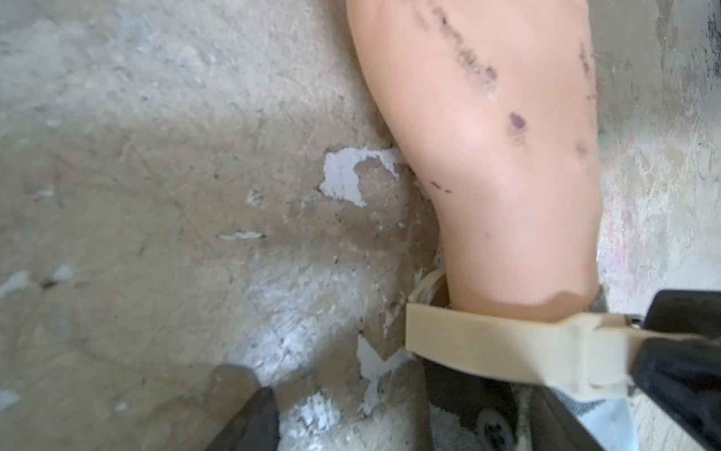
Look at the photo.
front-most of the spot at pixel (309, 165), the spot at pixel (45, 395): spot at pixel (45, 395)
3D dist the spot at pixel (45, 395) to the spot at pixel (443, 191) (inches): 3.6
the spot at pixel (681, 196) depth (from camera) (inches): 10.3
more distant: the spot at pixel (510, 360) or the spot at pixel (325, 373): spot at pixel (325, 373)
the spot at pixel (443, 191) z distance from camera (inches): 3.9
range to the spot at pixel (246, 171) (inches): 3.9
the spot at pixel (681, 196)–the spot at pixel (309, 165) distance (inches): 12.0
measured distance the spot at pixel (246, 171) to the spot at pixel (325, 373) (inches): 2.3
